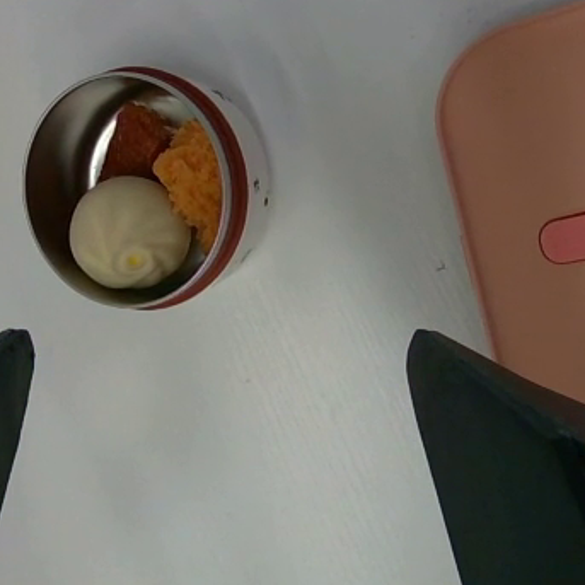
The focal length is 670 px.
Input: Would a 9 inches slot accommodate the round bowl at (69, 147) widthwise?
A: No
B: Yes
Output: B: Yes
